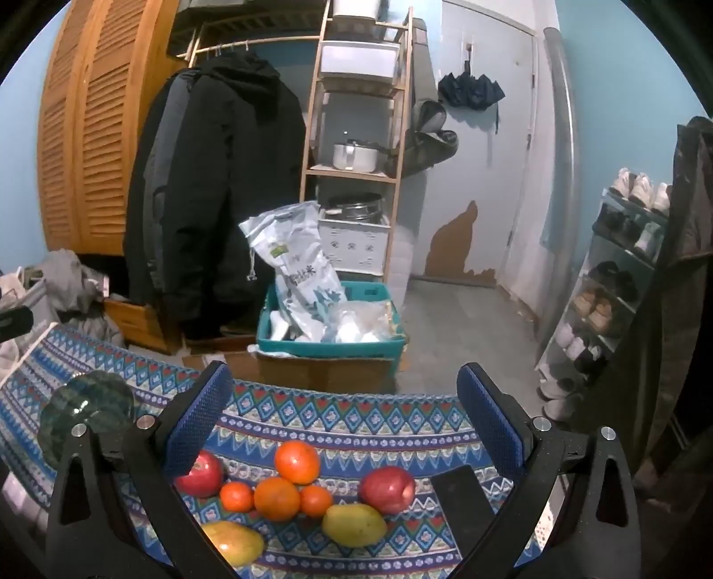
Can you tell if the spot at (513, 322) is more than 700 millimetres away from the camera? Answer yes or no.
yes
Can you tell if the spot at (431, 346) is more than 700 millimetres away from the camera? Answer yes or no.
yes
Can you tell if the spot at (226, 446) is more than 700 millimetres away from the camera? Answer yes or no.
no
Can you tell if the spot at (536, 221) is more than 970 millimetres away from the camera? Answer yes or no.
yes
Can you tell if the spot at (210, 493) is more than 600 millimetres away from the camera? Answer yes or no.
no
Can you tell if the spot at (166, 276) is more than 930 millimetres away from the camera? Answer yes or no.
no
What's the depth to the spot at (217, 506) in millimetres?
246
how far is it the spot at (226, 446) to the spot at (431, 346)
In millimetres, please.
1025
